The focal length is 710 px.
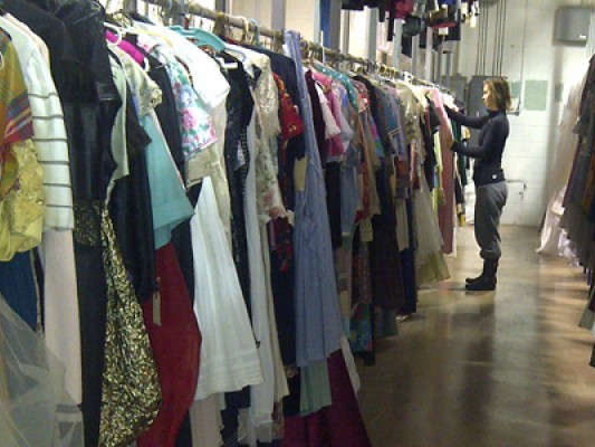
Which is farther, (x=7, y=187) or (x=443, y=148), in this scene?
(x=443, y=148)

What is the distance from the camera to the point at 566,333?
494 centimetres

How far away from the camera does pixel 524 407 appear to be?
3.63 metres

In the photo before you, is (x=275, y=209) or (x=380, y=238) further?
(x=380, y=238)

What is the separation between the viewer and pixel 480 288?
6143 millimetres

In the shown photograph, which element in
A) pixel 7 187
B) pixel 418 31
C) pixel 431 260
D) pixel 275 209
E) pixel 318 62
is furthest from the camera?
pixel 418 31

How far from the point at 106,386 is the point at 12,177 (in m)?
0.51

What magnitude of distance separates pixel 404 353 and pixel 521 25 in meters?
6.98

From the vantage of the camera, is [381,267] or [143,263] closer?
[143,263]

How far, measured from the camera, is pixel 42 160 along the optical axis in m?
1.24

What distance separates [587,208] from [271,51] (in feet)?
6.85

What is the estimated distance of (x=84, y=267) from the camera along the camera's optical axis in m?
1.41

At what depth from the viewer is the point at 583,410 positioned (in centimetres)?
361

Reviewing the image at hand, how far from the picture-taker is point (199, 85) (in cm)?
175

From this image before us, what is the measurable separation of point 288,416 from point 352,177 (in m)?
1.00

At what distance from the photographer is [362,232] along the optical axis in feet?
11.1

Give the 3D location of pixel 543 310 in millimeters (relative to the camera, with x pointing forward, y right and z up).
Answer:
(5555, 1928, -679)

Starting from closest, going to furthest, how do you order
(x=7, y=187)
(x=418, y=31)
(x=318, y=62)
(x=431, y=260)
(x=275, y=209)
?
1. (x=7, y=187)
2. (x=275, y=209)
3. (x=318, y=62)
4. (x=431, y=260)
5. (x=418, y=31)

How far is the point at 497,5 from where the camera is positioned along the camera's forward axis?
32.8 ft

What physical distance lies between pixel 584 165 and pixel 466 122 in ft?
7.39

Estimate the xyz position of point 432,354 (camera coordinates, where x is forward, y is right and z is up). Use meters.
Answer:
(4.42, 0.84, -0.82)

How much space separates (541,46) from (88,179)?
376 inches

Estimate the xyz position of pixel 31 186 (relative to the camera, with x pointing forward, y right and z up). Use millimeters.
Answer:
(1194, -443, 62)
